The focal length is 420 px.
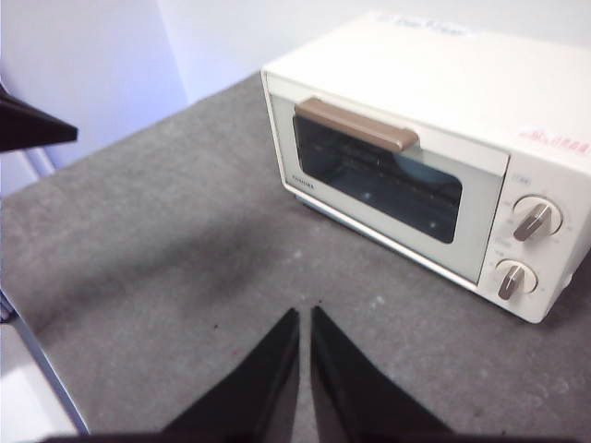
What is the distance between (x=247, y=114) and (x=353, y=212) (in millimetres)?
404

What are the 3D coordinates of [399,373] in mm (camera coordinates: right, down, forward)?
(94, 150, 408)

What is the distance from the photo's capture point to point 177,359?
1.463 feet

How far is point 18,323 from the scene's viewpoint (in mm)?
508

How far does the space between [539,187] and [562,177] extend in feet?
0.064

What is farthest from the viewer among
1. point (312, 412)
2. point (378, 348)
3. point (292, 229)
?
point (292, 229)

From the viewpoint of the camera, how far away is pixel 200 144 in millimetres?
763

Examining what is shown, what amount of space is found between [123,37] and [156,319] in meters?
1.085

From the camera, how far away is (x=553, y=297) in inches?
15.01

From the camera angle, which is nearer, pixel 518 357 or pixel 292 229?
pixel 518 357

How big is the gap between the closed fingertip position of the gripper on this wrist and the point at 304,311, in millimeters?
357

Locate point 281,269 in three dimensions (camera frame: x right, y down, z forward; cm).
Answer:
(-2.7, 6.1, 52.2)

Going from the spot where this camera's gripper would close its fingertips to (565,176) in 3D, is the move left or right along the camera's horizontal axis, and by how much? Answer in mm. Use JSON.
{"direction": "right", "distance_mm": 186}

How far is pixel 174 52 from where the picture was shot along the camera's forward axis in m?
1.321

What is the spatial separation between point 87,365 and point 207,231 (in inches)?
8.66

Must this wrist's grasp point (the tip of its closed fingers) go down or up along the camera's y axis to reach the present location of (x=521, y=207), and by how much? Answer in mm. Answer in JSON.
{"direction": "up", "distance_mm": 40}

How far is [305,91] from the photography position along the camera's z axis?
455mm

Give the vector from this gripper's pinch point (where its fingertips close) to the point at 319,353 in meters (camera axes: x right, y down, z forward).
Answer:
(0.003, 0.001, -0.027)

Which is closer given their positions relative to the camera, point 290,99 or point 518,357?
point 518,357

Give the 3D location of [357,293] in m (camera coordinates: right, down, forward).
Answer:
(0.064, 0.085, 0.483)

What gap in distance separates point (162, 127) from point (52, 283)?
15.21 inches

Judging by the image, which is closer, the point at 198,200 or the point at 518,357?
the point at 518,357

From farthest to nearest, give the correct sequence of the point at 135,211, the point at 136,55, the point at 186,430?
the point at 136,55 > the point at 135,211 > the point at 186,430

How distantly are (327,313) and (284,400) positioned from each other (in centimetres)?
38.4

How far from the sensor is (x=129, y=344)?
465 millimetres

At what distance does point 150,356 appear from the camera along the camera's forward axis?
45.1cm

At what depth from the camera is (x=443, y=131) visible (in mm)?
354
